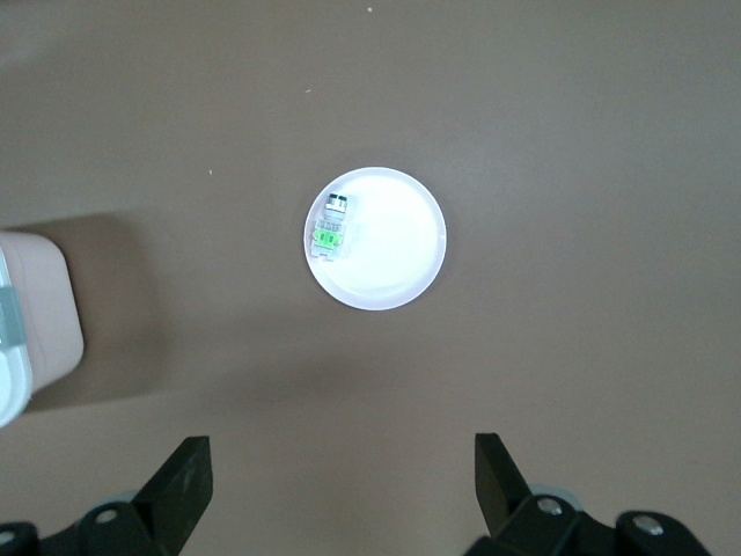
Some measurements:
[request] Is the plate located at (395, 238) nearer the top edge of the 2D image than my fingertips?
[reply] yes
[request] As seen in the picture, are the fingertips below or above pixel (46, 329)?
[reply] below
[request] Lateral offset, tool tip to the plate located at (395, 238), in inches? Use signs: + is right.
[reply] 1.7
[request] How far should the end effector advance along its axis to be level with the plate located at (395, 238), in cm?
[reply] 43.5
